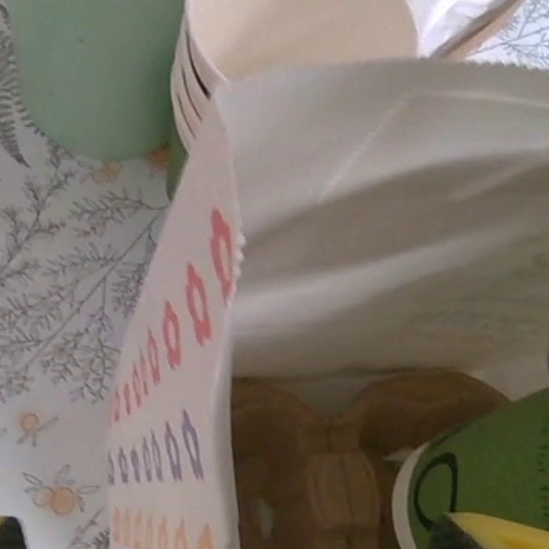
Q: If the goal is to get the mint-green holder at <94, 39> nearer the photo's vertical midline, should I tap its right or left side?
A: left
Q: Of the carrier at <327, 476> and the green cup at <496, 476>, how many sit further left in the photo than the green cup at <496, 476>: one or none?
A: one
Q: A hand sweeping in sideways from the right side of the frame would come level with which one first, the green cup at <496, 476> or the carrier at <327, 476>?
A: the green cup
